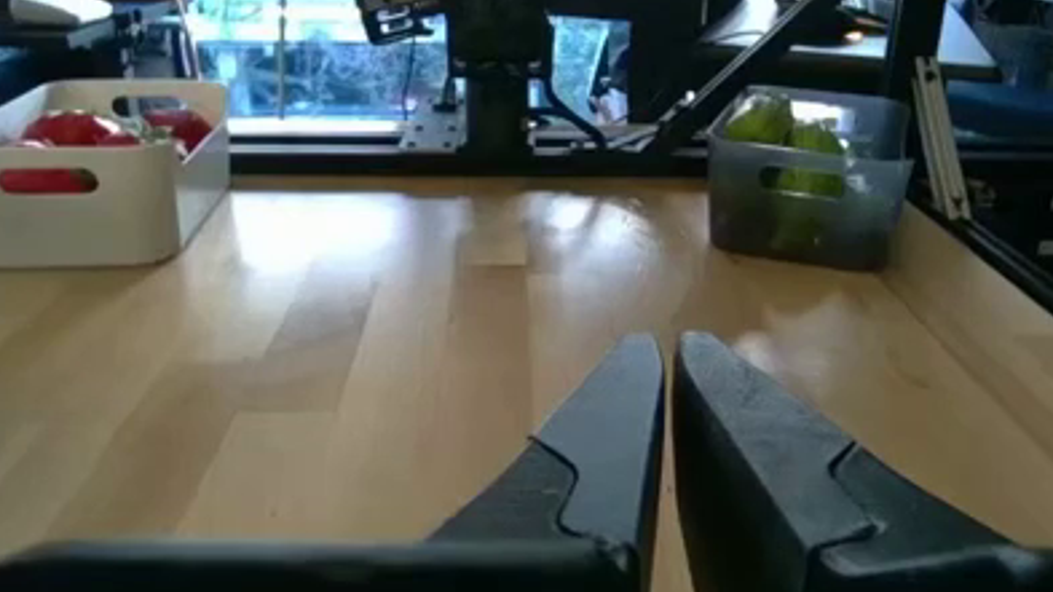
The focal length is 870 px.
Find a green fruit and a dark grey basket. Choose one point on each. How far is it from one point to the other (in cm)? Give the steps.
Green fruit: at (759, 124), depth ≈ 65.8 cm
Dark grey basket: at (802, 229), depth ≈ 60.3 cm
Offset across the image ≈ 8.1 cm
Depth offset = 65.8 - 60.3 = 5.5 cm
Straight-line distance = sqrt(offset across the image^2 + depth offset^2) = sqrt(8.1^2 + 5.5^2) = 9.8 cm
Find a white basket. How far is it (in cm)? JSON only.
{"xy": [121, 223], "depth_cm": 55.6}
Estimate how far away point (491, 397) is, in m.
0.440
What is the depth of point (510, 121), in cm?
75.8
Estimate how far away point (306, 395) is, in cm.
43.4
